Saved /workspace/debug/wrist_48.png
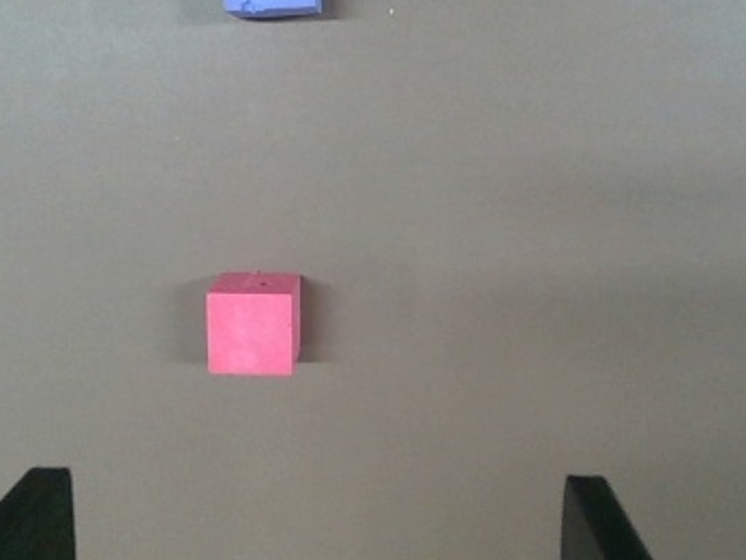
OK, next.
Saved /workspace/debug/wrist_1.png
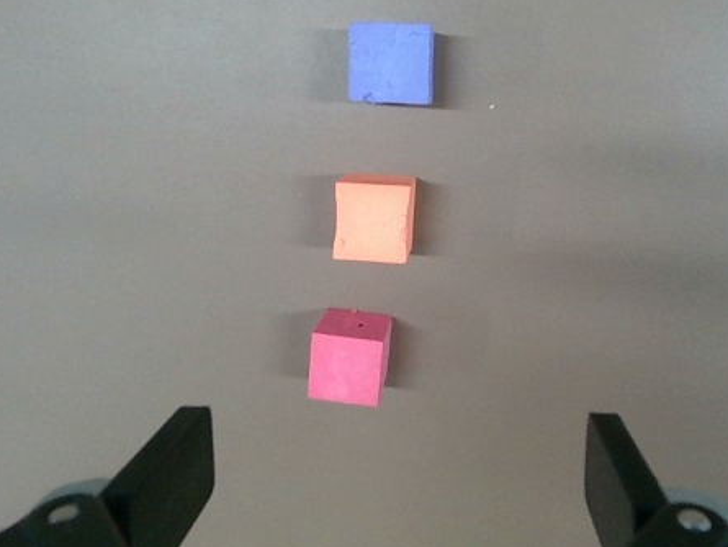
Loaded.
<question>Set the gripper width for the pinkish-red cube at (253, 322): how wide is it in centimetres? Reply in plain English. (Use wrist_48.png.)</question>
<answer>The breadth of the pinkish-red cube at (253, 322) is about 6.6cm.</answer>
